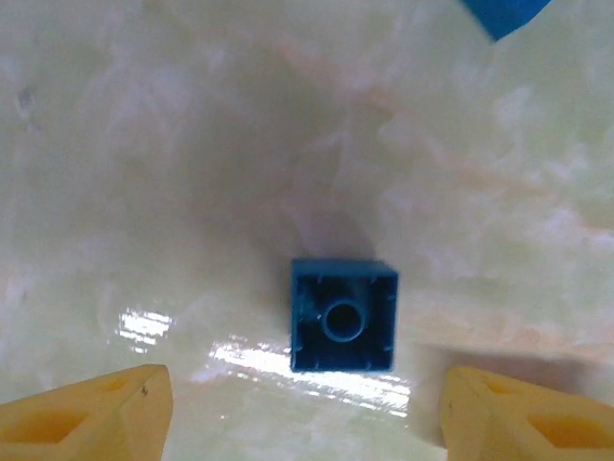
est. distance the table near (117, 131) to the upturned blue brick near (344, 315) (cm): 9.5
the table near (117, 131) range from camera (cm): 13.8
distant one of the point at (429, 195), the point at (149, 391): point at (429, 195)
